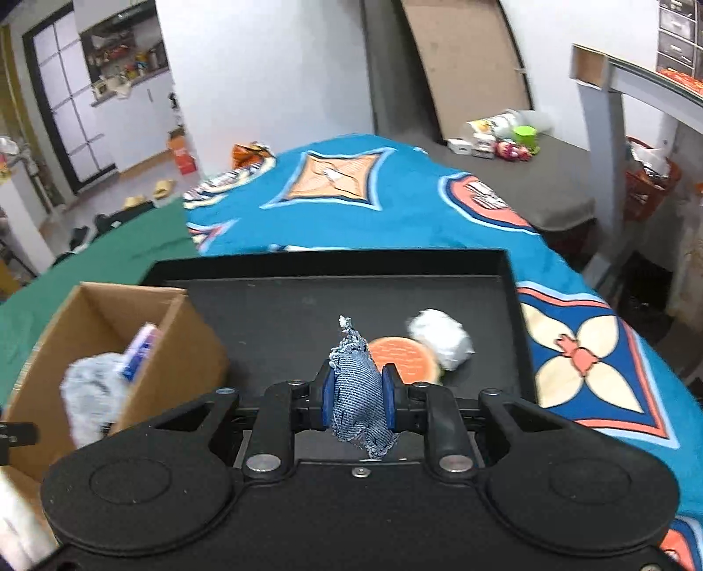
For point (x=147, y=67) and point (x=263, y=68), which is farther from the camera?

Point (x=147, y=67)

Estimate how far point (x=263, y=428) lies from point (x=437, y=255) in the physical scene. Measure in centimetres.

Around 26.3 centimetres

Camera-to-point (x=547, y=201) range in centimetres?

Around 45.6 centimetres

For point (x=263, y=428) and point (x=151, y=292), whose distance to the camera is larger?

Point (x=151, y=292)

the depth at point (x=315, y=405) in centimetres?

Around 9.3 centimetres

